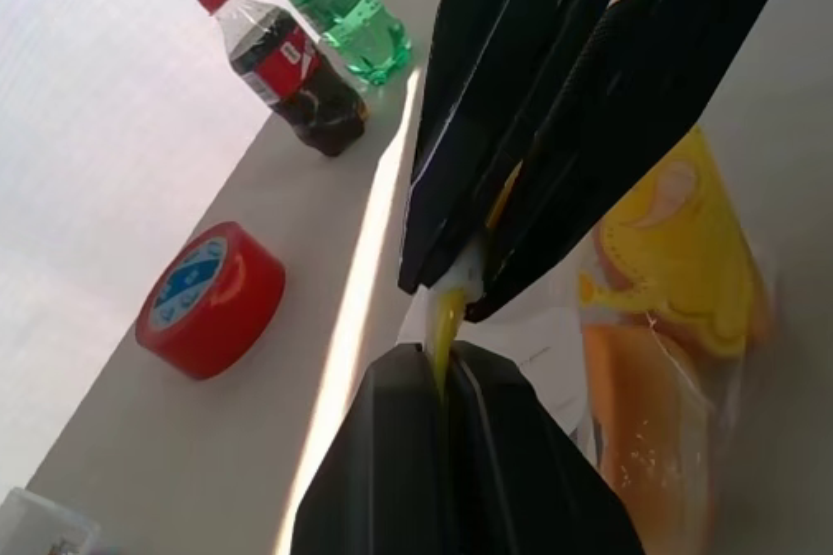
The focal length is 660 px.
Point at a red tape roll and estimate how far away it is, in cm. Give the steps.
Pixel: (211, 306)
Edges: (168, 361), (257, 242)
Apparent size = √((257 - 168)² + (361 - 242)²) = 149 px
Real size ≈ 10.5 cm
Depth = focal length × real size / apparent size = 660 × 10.5 / 149 = 46.5 cm
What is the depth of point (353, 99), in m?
0.538
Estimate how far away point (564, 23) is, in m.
0.083
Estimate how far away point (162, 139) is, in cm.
85.7
